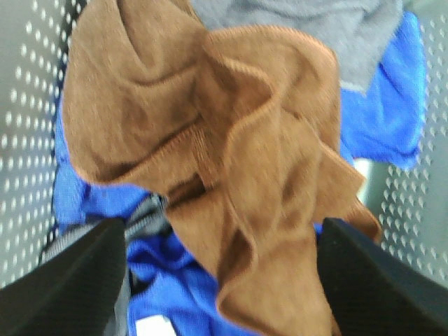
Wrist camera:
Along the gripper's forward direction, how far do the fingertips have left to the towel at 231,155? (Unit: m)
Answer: 0.040
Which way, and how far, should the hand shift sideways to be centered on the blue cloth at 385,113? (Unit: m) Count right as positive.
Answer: 0.128
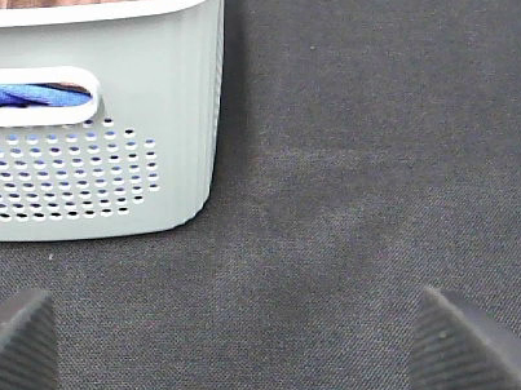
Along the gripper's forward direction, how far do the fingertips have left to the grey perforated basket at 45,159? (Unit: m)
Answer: 0.232
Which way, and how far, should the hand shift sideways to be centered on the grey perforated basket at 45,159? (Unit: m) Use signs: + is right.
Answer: -0.101
